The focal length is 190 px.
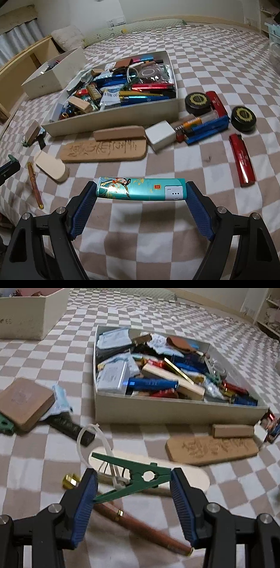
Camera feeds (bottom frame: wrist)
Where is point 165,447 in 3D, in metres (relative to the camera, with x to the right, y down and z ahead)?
(0.032, 0.025, 0.233)

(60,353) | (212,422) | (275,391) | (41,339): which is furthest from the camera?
(275,391)

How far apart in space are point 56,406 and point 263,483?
1.015 feet

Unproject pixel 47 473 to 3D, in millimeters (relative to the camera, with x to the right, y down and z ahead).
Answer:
(-92, 46, 164)

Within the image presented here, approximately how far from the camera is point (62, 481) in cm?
15.7

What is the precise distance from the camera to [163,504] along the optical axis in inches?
6.92

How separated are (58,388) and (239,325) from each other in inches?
54.04

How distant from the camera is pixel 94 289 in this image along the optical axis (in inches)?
34.14

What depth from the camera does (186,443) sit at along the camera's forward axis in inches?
9.28

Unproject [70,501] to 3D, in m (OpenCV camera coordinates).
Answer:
(-0.035, 0.037, 0.083)

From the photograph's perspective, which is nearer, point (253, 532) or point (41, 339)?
point (253, 532)

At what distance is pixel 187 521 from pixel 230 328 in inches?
45.88

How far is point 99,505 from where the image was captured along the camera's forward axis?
0.493 ft

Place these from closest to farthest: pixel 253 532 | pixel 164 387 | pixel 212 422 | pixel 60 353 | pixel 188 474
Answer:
pixel 253 532 → pixel 188 474 → pixel 164 387 → pixel 212 422 → pixel 60 353

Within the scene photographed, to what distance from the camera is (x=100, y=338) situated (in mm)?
357

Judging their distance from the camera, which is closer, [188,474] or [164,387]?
[188,474]

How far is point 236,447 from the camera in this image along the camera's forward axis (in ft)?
0.831

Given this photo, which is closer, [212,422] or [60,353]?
[212,422]

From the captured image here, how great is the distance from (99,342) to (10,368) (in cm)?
18.5

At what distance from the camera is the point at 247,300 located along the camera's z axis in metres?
1.145

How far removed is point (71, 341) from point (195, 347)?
1.054 ft

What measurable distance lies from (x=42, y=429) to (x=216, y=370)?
0.343 m

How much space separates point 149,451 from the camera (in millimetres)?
224
